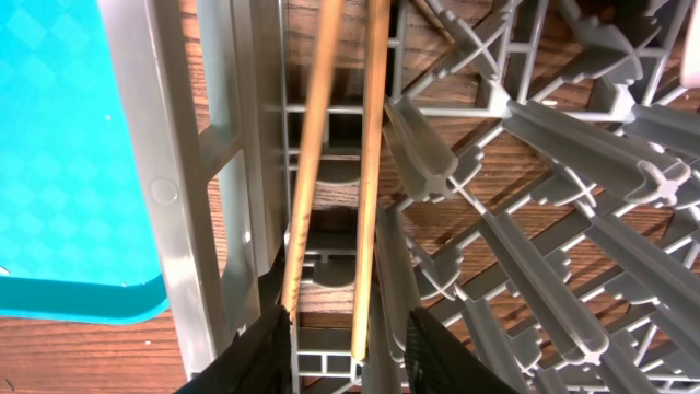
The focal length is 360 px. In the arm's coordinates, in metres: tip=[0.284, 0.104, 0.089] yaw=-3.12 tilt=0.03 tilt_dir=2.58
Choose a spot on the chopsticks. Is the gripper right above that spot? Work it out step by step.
Chopsticks: at (372, 164)
Spot straight below the gripper: (343, 188)
Error right in the image ≈ 0.010 m
Error up in the image ≈ 0.023 m
Image right, in the arm's axes = (cos(yaw), sin(yaw)) = (cos(-3.12), sin(-3.12)) = (-1.000, -0.022)
Image up, in the arm's axes = (-sin(yaw), cos(yaw)) = (0.022, -1.000)
Move = error right × image right + error up × image up = 0.010 × (-1.000, -0.022) + 0.023 × (0.022, -1.000) = (-0.009, -0.023) m
Goal = tip + move = (0.284, 0.104) + (-0.009, -0.023) = (0.275, 0.081) m
Distance to move = √((-0.009)² + (-0.023)²) = 0.025 m
Lined up (within 0.02 m)? 0.025 ≥ 0.02, so no
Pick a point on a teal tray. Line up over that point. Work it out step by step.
Teal tray: at (66, 164)
Spot straight below the gripper: (343, 188)
Error right in the image ≈ -0.138 m
Error up in the image ≈ 0.012 m
Image right, in the arm's axes = (cos(yaw), sin(yaw)) = (cos(-3.12), sin(-3.12)) = (-1.000, -0.022)
Image up, in the arm's axes = (-sin(yaw), cos(yaw)) = (0.022, -1.000)
Move = error right × image right + error up × image up = -0.138 × (-1.000, -0.022) + 0.012 × (0.022, -1.000) = (0.138, -0.009) m
Goal = tip + move = (0.284, 0.104) + (0.138, -0.009) = (0.422, 0.095) m
Distance to move = √(0.138² + (-0.009)²) = 0.138 m
Lined up before moving (within 0.02 m)? 0.138 ≥ 0.02, so no
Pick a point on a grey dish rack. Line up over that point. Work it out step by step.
Grey dish rack: at (208, 164)
Spot straight below the gripper: (343, 188)
Error right in the image ≈ -0.032 m
Error up in the image ≈ 0.044 m
Image right, in the arm's axes = (cos(yaw), sin(yaw)) = (cos(-3.12), sin(-3.12)) = (-1.000, -0.022)
Image up, in the arm's axes = (-sin(yaw), cos(yaw)) = (0.022, -1.000)
Move = error right × image right + error up × image up = -0.032 × (-1.000, -0.022) + 0.044 × (0.022, -1.000) = (0.033, -0.043) m
Goal = tip + move = (0.284, 0.104) + (0.033, -0.043) = (0.317, 0.061) m
Distance to move = √(0.033² + (-0.043)²) = 0.054 m
Lined up before moving (within 0.02 m)? 0.054 ≥ 0.02, so no
